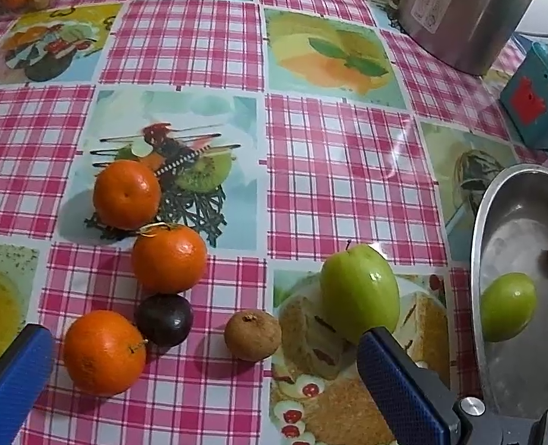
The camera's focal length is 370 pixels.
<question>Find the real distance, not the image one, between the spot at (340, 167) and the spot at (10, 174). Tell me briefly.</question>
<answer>~21.5cm</answer>
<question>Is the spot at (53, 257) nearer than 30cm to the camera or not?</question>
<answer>yep</answer>
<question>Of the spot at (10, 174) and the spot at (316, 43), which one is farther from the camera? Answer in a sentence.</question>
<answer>It's the spot at (316, 43).</answer>
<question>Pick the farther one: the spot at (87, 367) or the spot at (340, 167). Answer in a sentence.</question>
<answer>The spot at (340, 167) is further away.</answer>
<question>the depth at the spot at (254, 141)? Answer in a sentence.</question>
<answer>I'd say 23.0cm.</answer>
